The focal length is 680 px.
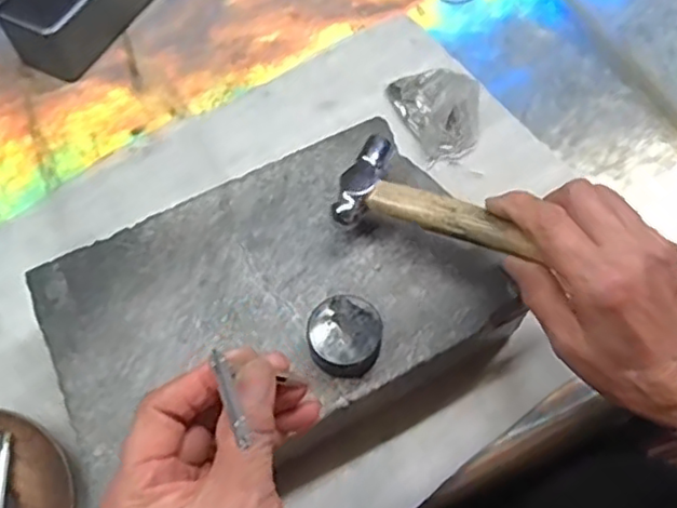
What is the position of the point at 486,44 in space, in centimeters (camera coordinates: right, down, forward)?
(12.0, -16.8, 53.6)

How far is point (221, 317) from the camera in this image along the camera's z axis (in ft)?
1.220

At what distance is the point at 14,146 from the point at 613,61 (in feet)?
1.495

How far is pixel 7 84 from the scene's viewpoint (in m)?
0.522

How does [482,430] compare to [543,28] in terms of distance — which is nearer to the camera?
[482,430]

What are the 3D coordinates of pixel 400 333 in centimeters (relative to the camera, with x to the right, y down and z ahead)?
(3.4, 4.2, 36.6)

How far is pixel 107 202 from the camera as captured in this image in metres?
0.463

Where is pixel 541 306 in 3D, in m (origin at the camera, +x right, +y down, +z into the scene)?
(0.104, 0.026, 0.341)

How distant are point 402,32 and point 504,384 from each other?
11.46 inches

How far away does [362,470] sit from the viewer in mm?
388

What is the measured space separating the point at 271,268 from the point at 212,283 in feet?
0.109

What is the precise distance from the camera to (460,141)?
0.487 meters

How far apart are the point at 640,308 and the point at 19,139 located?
423mm

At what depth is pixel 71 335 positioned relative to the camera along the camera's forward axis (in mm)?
369

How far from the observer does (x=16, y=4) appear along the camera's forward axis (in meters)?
0.496

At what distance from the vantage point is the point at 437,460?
15.54 inches

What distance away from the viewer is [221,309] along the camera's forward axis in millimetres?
374

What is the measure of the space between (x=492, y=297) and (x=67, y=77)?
1.175ft

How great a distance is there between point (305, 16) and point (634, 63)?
0.880 feet
